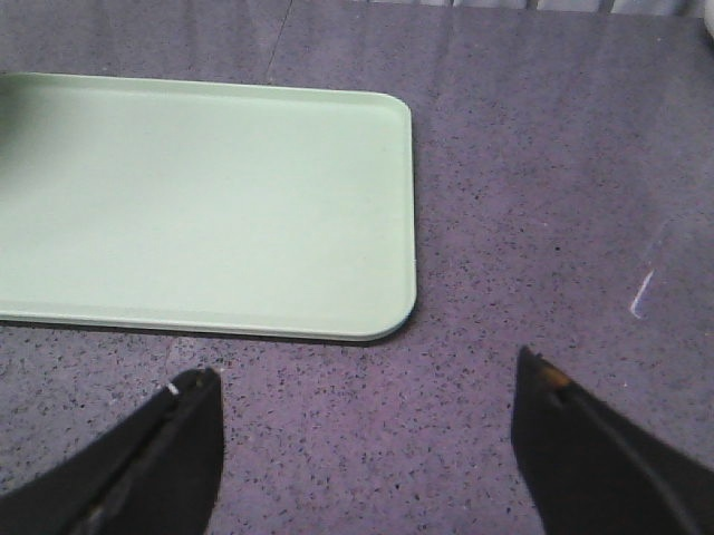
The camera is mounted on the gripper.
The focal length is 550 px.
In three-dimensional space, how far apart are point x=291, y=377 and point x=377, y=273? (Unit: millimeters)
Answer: 88 mm
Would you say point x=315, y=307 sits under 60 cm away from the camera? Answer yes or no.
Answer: yes
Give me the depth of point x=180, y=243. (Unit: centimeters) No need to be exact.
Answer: 36 cm
